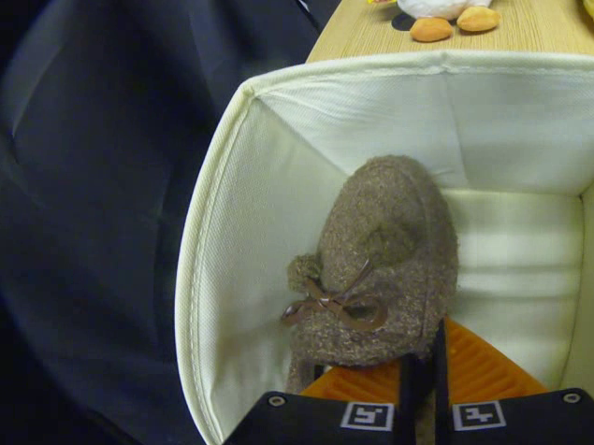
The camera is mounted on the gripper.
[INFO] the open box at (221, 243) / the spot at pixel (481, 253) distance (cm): 18.8
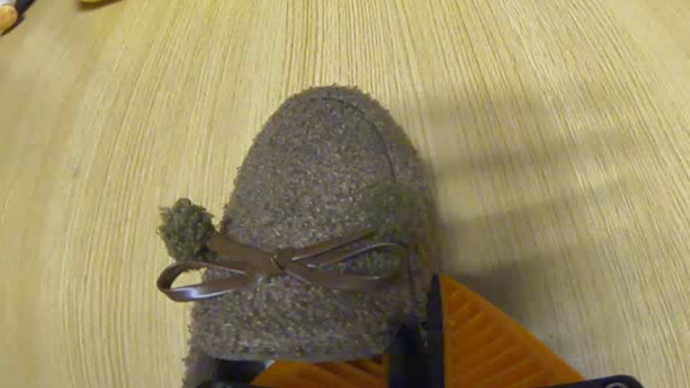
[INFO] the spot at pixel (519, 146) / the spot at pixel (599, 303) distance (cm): 10.4
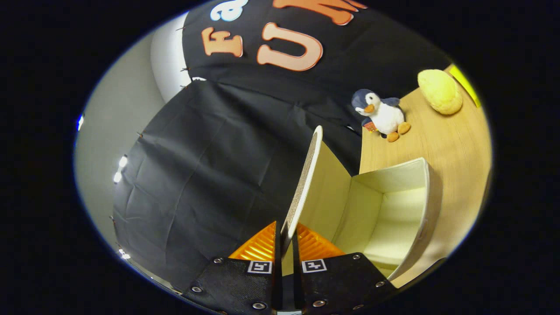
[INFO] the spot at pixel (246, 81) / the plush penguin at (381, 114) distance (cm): 86.9
